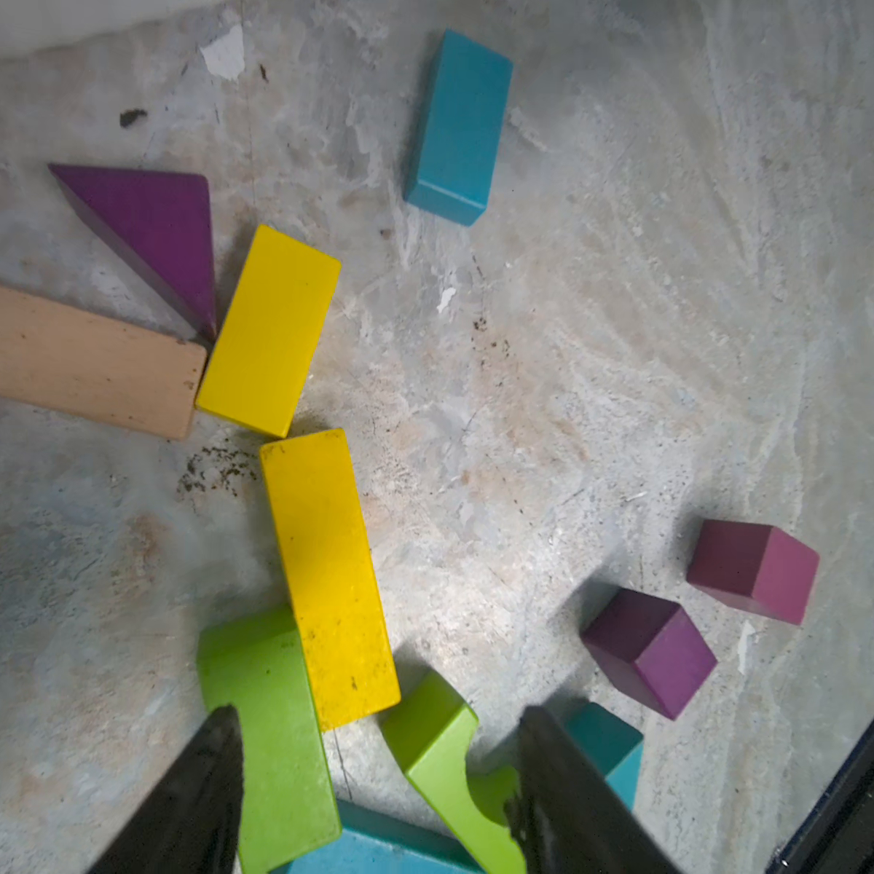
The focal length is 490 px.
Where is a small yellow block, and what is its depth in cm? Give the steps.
Position in the image: (307, 465)
Endpoints: (301, 437), (360, 717)
Size in the image = √((360 - 301)² + (717 - 437)²) = 286 px
Actual size ≈ 8.9 cm
Depth = focal length × actual size / size in the image = 490 × 8.9 / 286 = 15.2 cm
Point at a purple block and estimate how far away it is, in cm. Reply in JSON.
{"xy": [652, 653], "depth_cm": 17.8}
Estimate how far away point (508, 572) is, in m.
0.20
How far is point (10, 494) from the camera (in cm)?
15.2
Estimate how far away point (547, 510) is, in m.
0.20
